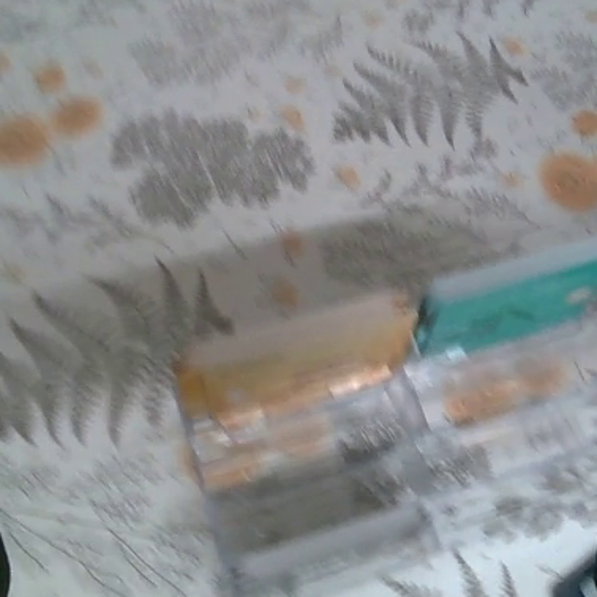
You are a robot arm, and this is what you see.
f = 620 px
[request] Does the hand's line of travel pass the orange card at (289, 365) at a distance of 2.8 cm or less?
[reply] No.
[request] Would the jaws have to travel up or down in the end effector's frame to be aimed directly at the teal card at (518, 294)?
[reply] down
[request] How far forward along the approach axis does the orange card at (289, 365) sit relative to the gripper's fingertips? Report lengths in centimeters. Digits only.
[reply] 13.5
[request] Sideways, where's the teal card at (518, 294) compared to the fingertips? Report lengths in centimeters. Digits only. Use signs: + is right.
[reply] 9.3
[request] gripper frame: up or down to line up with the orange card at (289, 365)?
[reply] down
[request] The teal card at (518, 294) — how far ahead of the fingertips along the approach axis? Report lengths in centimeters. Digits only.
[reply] 16.1
